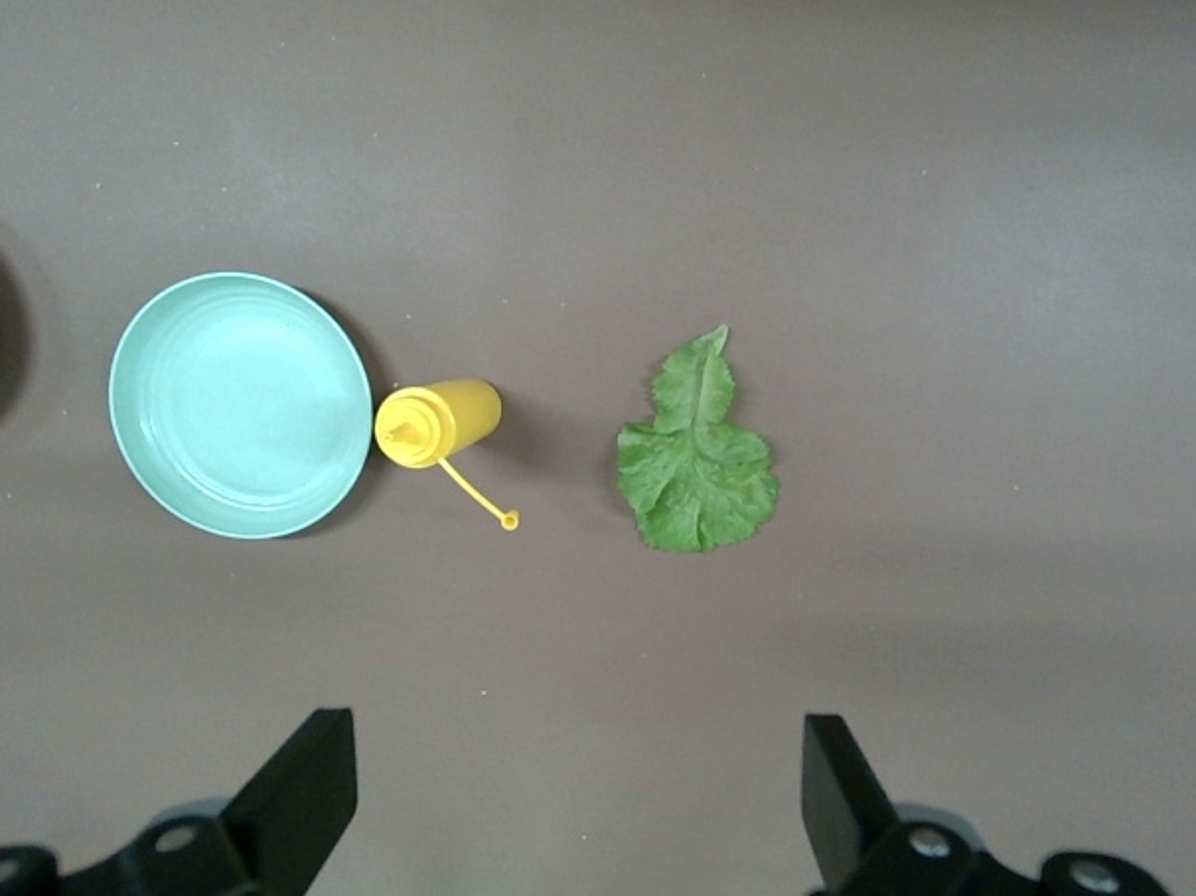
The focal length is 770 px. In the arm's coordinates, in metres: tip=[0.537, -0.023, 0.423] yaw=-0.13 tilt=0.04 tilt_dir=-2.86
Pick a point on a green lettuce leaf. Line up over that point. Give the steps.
Green lettuce leaf: pixel (699, 484)
Where the gripper would land: (637, 459)
Gap right in the image: about 0.047 m
Gap up in the image: about -0.019 m
Image right, in the arm's axes = (cos(yaw), sin(yaw)) = (cos(-0.13), sin(-0.13)) = (0.992, -0.130)
Image up, in the arm's axes = (-sin(yaw), cos(yaw)) = (0.130, 0.992)
Move = gap right * image right + gap up * image up = 0.047 * (0.992, -0.130) + (-0.019) * (0.130, 0.992) = (0.044, -0.025) m
New position = tip + move = (0.537, -0.023) + (0.044, -0.025) = (0.581, -0.048) m
Distance to move = sqrt(0.044^2 + (-0.025)^2) = 0.051 m
Lined up before moving (within 0.02 m)? 0.051 >= 0.02, so no
